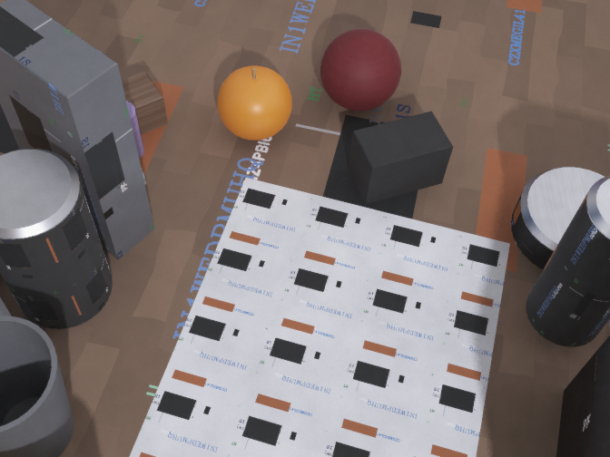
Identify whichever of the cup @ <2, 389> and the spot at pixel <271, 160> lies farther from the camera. The spot at pixel <271, 160>
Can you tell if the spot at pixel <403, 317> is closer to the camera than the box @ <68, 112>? No
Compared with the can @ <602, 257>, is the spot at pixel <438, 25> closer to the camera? No
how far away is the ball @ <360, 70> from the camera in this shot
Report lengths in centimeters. 59.8 cm
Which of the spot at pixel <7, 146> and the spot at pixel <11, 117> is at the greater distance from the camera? The spot at pixel <7, 146>
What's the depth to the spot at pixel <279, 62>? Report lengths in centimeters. 68.0 cm
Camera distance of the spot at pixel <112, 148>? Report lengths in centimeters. 47.5 cm
